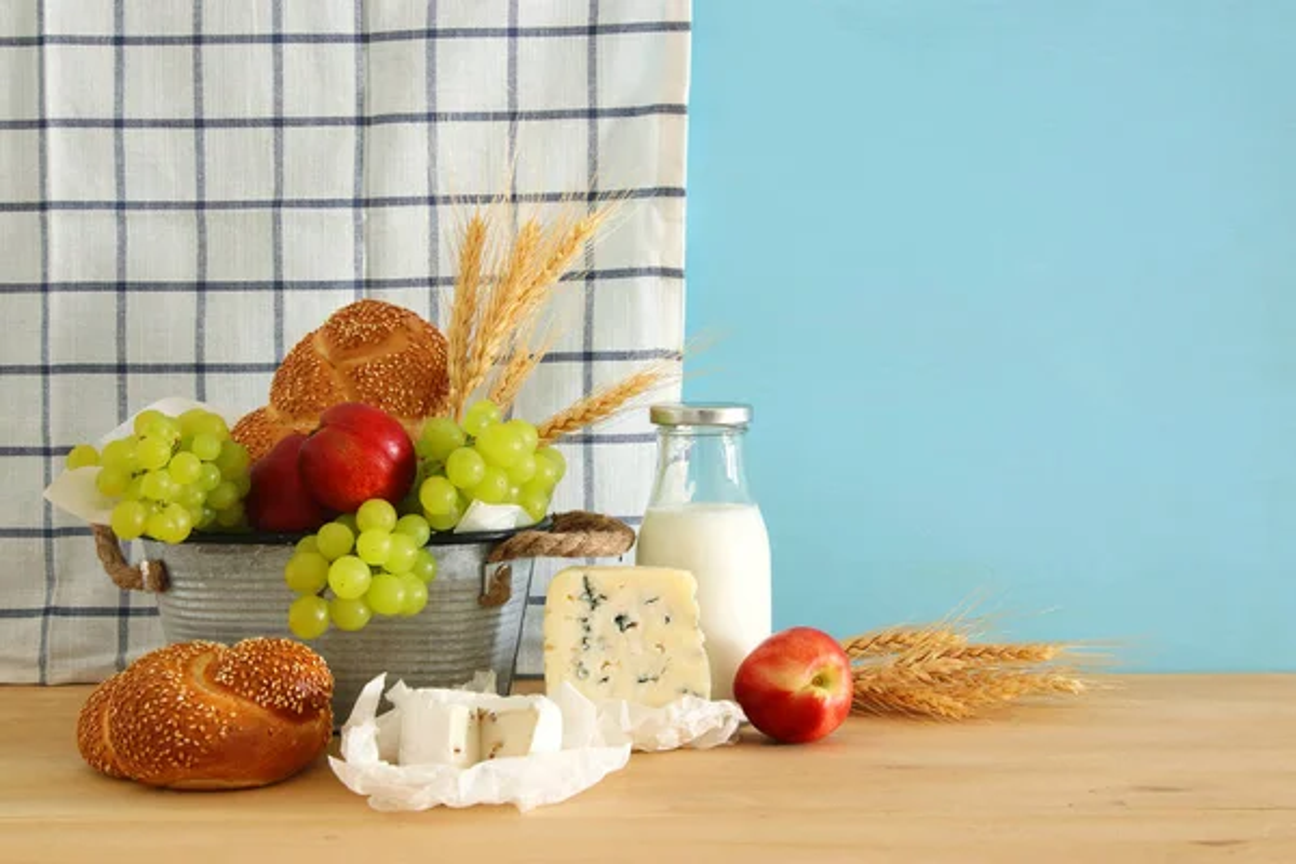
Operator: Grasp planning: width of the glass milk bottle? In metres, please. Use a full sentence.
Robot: Side to side, the width of the glass milk bottle is about 0.08 meters.
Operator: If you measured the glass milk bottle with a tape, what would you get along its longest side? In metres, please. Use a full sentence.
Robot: The estimated length of the glass milk bottle is 0.20 meters.
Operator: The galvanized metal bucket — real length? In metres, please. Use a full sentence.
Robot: The overall length of the galvanized metal bucket works out to 0.33 meters.
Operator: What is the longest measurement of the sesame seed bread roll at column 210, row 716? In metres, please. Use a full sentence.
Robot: Judging from the image, the sesame seed bread roll at column 210, row 716 is about 0.15 meters long.
